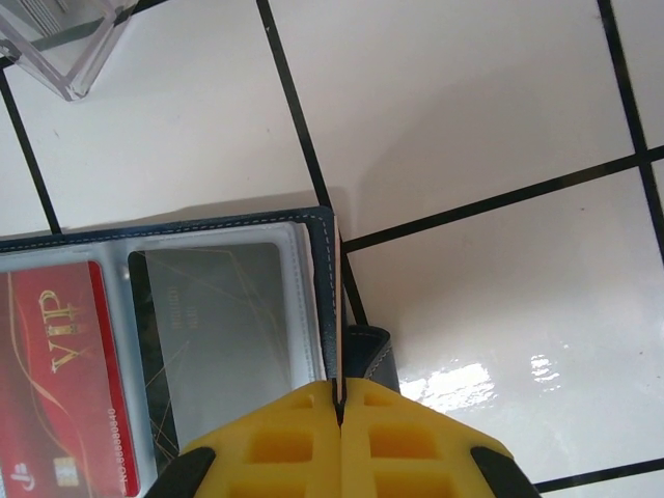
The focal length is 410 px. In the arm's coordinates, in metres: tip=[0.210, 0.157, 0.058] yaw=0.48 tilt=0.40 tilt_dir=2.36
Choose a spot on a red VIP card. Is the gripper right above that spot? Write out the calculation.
Red VIP card: pixel (65, 438)
Going straight down, the gripper lands at: (353, 357)
Error right in the image: about -0.107 m
Error up in the image: about -0.036 m
Image right, in the arm's axes = (cos(yaw), sin(yaw)) = (cos(0.48), sin(0.48)) = (0.887, 0.462)
Image up, in the arm's axes = (-sin(yaw), cos(yaw)) = (-0.462, 0.887)
Move = error right * image right + error up * image up = -0.107 * (0.887, 0.462) + (-0.036) * (-0.462, 0.887) = (-0.078, -0.081) m
Goal = tip + move = (0.210, 0.157) + (-0.078, -0.081) = (0.132, 0.076) m
Length of the move = sqrt((-0.078)^2 + (-0.081)^2) = 0.112 m
Lined up (within 0.02 m)? 0.112 >= 0.02, so no
